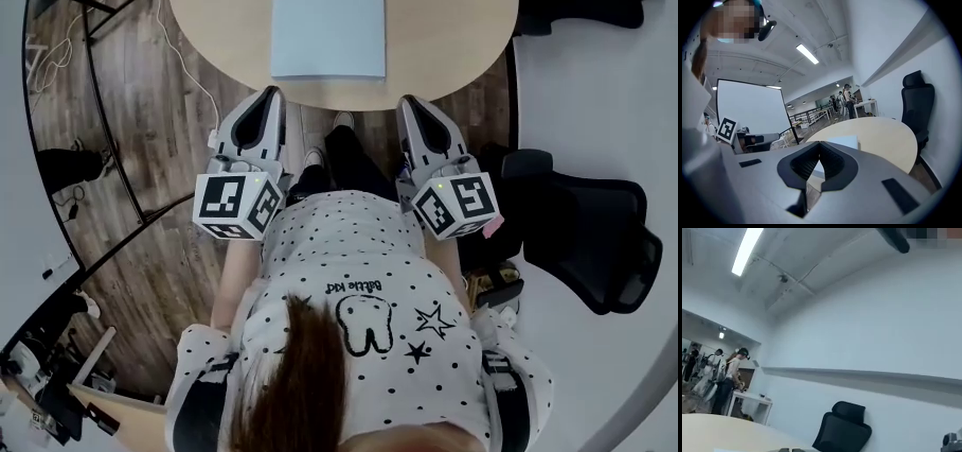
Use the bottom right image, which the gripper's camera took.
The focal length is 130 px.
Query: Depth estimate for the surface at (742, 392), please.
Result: About 218.0cm.
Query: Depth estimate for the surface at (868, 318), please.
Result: About 156.3cm.
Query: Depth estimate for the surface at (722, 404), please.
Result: About 176.6cm.
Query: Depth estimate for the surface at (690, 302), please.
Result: About 240.0cm.
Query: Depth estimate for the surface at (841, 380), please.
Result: About 153.0cm.
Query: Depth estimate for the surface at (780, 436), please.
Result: About 74.1cm.
